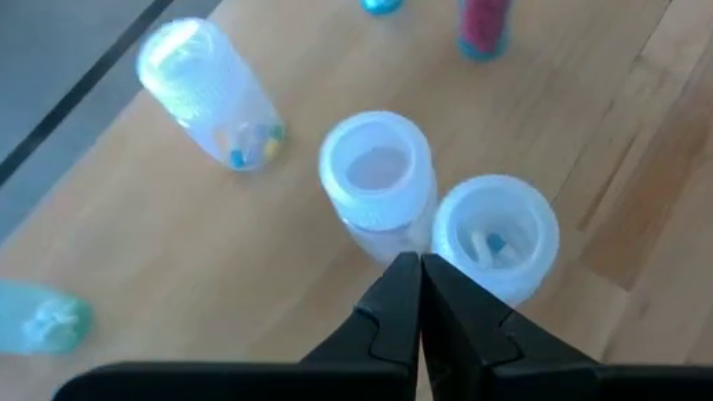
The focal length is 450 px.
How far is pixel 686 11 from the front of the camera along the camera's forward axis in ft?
1.115

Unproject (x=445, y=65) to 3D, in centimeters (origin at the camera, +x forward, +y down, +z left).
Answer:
(19.8, -6.1, -4.0)

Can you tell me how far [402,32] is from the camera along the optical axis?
0.686 ft

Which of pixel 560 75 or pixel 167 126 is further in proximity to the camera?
pixel 167 126

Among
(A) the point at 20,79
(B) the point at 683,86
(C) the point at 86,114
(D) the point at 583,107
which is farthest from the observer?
(A) the point at 20,79

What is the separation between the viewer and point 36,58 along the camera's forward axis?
1.723m

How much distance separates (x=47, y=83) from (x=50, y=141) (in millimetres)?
251

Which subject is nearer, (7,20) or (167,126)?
(167,126)

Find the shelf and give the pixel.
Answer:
(688, 138)

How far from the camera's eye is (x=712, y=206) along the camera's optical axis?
288 millimetres

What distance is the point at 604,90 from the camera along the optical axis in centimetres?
18.0

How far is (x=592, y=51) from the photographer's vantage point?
0.612ft

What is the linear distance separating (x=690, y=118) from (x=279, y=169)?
30.5 centimetres

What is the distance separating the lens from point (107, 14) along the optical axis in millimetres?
1731

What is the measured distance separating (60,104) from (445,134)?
182.2 centimetres

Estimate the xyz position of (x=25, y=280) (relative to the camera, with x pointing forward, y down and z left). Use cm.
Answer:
(20.2, 3.4, 14.3)

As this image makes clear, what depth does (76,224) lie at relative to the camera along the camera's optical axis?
0.207 meters

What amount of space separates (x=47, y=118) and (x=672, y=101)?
6.082 feet
